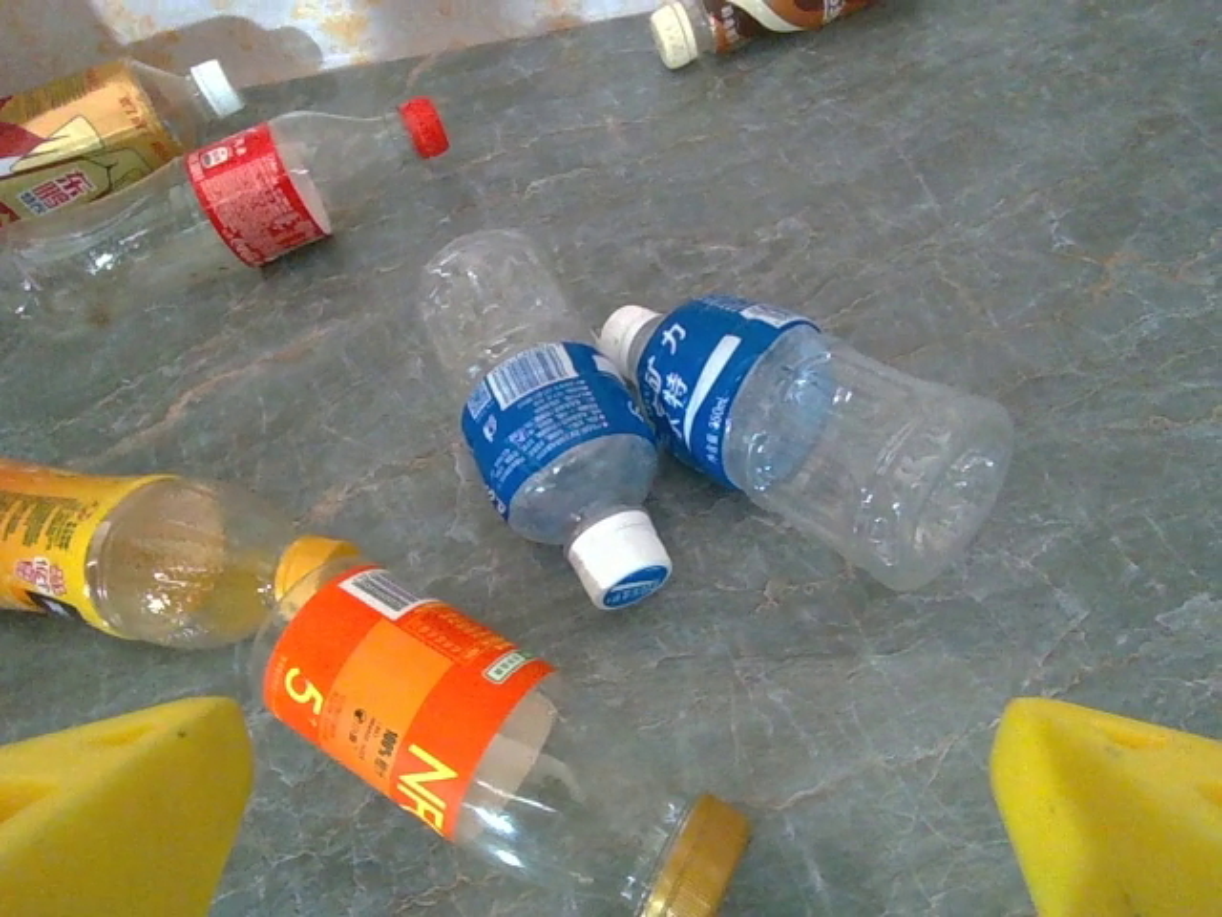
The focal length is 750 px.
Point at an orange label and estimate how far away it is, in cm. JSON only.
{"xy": [401, 686], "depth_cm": 21.7}
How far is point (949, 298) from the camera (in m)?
0.329
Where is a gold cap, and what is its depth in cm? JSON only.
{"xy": [694, 879], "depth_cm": 19.7}
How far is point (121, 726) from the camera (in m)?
0.082
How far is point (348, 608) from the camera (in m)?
0.232
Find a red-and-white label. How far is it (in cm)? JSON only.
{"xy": [252, 201], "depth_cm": 37.0}
